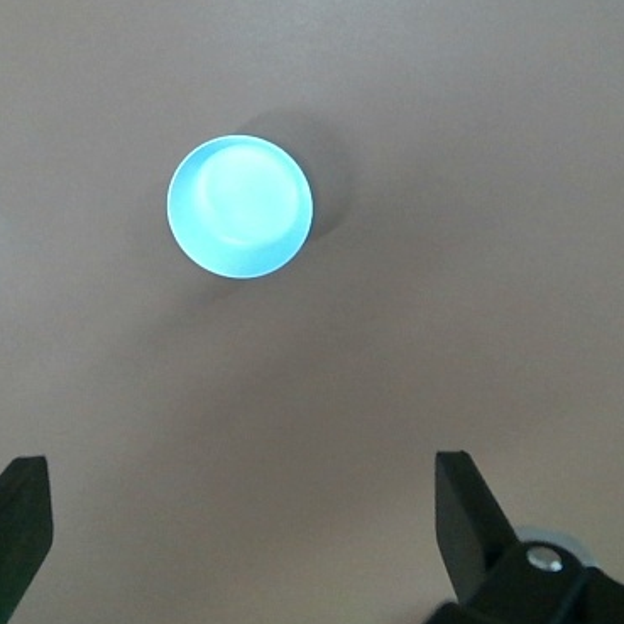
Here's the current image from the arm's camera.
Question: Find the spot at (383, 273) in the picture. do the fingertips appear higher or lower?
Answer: lower

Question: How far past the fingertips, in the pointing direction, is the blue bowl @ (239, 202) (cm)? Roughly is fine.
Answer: 42 cm

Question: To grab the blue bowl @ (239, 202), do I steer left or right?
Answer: left

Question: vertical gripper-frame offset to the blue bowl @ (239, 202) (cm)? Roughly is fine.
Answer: up: 3 cm

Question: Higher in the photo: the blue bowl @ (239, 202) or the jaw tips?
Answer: the blue bowl @ (239, 202)

